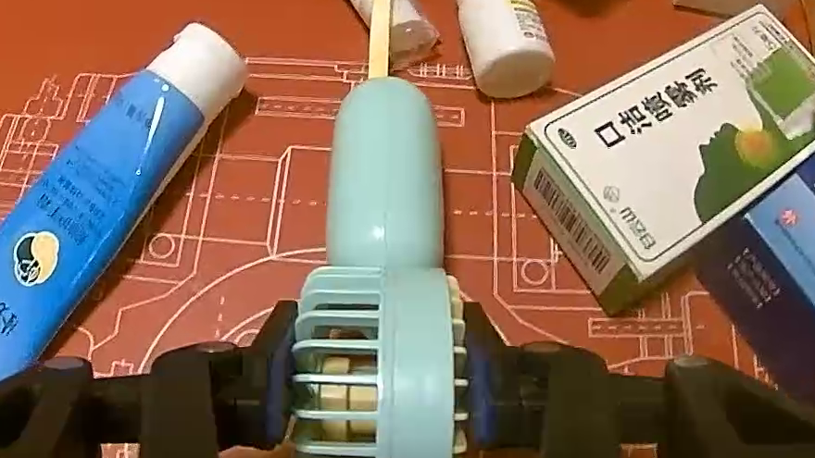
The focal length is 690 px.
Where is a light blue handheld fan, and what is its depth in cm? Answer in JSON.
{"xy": [387, 171], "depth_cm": 18.0}
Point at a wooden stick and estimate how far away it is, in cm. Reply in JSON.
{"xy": [382, 6], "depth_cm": 22.0}
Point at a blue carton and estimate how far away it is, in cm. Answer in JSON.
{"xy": [808, 291], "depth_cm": 15.6}
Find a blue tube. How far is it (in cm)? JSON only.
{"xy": [76, 209], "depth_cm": 19.6}
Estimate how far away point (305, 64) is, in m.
0.24
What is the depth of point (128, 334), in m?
0.19
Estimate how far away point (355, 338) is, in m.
0.13
